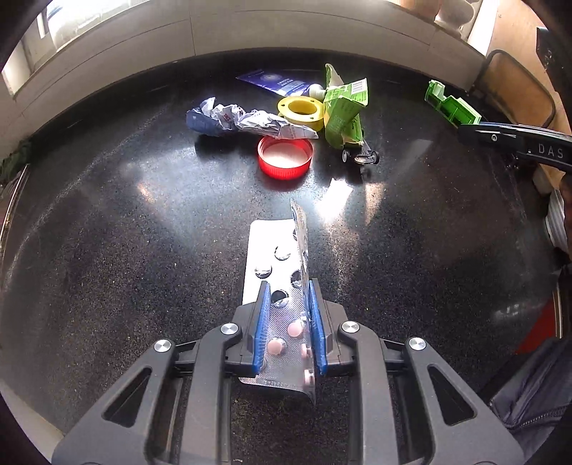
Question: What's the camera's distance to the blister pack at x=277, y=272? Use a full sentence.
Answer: The blister pack at x=277, y=272 lies at roughly 0.123 meters from the camera.

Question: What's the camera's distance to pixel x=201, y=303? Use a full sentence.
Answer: Pixel x=201, y=303 lies at roughly 0.145 meters from the camera.

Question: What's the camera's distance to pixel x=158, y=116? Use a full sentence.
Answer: Pixel x=158, y=116 lies at roughly 0.234 meters from the camera.

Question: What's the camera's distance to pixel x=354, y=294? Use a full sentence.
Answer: Pixel x=354, y=294 lies at roughly 0.157 meters from the camera.

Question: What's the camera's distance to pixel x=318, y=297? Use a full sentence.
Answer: Pixel x=318, y=297 lies at roughly 0.100 meters from the camera.

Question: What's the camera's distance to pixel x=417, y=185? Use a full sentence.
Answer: Pixel x=417, y=185 lies at roughly 0.211 meters from the camera.

